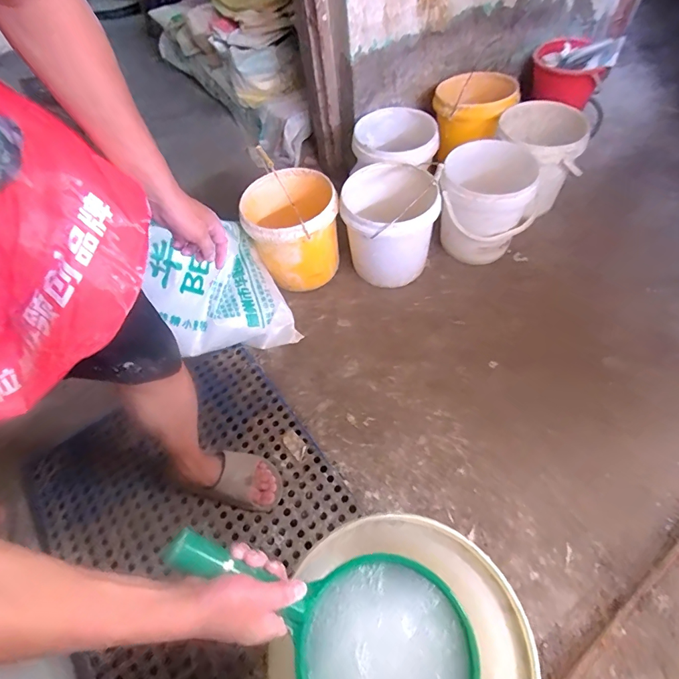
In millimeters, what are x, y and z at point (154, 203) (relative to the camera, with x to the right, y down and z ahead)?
(-247, -181, 565)

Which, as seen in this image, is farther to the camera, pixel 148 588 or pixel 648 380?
pixel 648 380

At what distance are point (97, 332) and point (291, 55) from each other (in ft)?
5.357

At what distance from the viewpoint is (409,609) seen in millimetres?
460

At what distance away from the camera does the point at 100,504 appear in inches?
38.68

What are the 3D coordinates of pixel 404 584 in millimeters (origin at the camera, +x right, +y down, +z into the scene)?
(72, 272, 471)

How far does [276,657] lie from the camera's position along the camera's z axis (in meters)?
0.501

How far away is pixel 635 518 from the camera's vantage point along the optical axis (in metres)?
0.892

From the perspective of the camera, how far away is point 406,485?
3.157 feet

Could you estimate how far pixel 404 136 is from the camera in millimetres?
1400

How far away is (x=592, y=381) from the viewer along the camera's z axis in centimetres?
107.0

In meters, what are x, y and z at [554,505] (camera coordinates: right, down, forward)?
(0.463, 0.358, 0.912)

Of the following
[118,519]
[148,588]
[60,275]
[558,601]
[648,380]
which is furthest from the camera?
[648,380]

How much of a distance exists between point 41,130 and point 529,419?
1.069m

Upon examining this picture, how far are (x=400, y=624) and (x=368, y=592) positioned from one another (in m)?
0.044

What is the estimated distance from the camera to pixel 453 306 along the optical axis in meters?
1.243

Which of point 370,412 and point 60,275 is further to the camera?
point 370,412

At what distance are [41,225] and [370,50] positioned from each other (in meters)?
1.209

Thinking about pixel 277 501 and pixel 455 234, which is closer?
pixel 277 501

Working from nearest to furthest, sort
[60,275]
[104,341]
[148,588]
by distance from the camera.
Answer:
[148,588] < [60,275] < [104,341]

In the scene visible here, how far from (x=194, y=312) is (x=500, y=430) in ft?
2.632

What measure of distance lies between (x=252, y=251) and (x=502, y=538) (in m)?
0.976

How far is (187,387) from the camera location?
71.2cm
